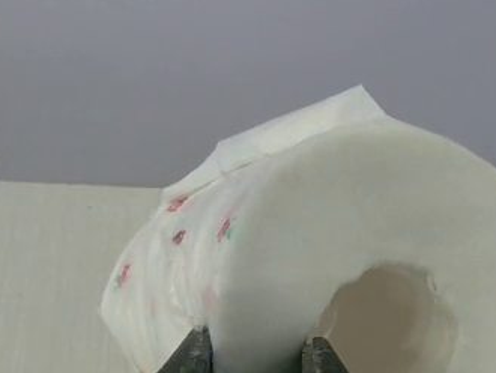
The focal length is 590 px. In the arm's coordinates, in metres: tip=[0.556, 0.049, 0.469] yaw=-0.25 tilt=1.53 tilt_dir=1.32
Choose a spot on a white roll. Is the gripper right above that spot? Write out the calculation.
White roll: pixel (427, 218)
Spot straight below the gripper: (277, 340)
Offset right in the picture ≈ 0.036 m
Offset up in the picture ≈ 0.028 m
Picture right, in the arm's axes = (cos(yaw), sin(yaw)) = (cos(-0.25), sin(-0.25)) = (0.969, -0.247)
Picture up, in the arm's axes = (-sin(yaw), cos(yaw)) = (0.247, 0.969)
Move = offset right · picture right + offset up · picture up = 0.036 · (0.969, -0.247) + 0.028 · (0.247, 0.969) = (0.042, 0.018) m
New position = tip + move = (0.556, 0.049) + (0.042, 0.018) = (0.598, 0.067) m
Distance to move = √(0.042² + 0.018²) = 0.046 m
Lined up (within 0.02 m)? 0.046 ≥ 0.02, so no
